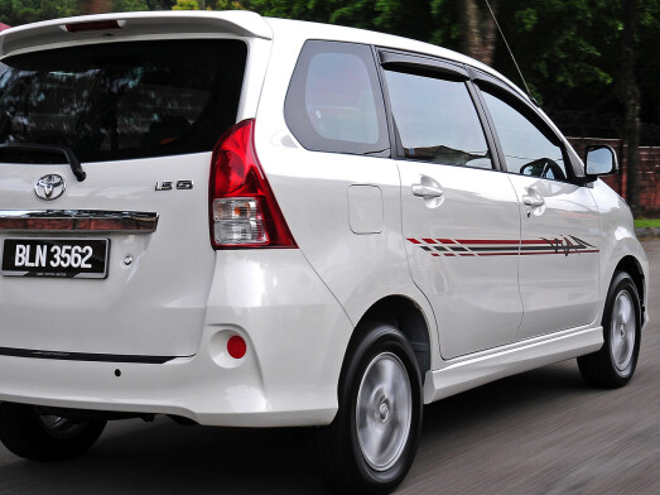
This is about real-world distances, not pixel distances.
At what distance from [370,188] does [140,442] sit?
74.5 inches

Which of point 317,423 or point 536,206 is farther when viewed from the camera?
point 536,206

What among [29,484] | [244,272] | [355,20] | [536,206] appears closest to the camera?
[244,272]

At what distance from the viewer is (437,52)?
5.63 metres

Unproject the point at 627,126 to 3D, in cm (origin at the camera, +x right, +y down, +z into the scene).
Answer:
(657, -266, 2624)

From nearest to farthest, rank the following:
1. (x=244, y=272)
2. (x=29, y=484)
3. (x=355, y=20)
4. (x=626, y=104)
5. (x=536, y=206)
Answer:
(x=244, y=272) → (x=29, y=484) → (x=536, y=206) → (x=626, y=104) → (x=355, y=20)

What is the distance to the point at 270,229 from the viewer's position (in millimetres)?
4222

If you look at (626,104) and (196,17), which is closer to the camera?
(196,17)

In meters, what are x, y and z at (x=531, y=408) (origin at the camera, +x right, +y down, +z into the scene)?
(1.12, 0.89, 6.59)

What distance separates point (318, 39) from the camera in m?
4.80

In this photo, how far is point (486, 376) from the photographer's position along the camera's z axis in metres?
5.60

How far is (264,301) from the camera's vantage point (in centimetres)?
418

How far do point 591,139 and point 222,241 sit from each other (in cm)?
3032

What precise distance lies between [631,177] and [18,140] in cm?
2249

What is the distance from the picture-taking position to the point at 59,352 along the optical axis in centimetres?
436

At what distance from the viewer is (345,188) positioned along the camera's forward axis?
15.0ft

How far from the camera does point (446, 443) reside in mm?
5700

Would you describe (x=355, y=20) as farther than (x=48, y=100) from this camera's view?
Yes

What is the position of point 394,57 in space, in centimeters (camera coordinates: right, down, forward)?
(29, -85, 529)

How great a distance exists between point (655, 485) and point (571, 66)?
2703cm

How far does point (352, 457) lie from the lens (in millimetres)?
4510

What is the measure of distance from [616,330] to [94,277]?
12.7ft

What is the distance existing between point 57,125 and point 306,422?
1494 millimetres
